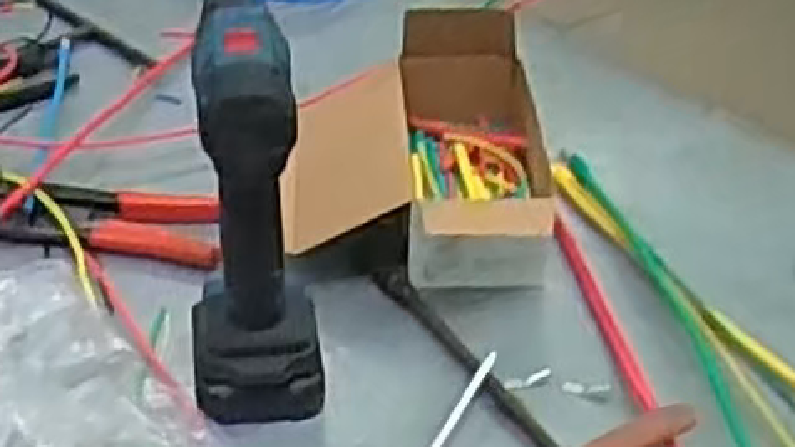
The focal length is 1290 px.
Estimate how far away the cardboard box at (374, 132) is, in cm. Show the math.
Opposite edges: (422, 8), (422, 289)
Real size ≈ 18.9 cm
Size in pixels = 289 − 8 = 281 px
Depth = focal length × real size / size in pixels = 1290 × 18.9 / 281 = 86.8 cm
